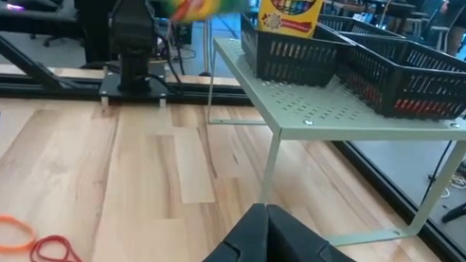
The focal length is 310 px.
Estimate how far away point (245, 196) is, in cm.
41.3
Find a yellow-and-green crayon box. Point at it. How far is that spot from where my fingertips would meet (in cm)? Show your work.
Where the fingertips would meet: at (270, 215), depth ≈ 10.9 cm
Yellow-and-green crayon box: at (291, 8), depth ≈ 35.0 cm
Ahead = object depth - fingertip depth = 35.0 - 10.9 = 24.1 cm
Right of the fingertips ≈ 4.8 cm
Down from the fingertips ≈ -19.6 cm
Total distance = √(ahead² + right² + down²) = √(24.1² + 4.8² + (-19.6)²) = 31.4 cm
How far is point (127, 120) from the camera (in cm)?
54.5
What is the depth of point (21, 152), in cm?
42.4
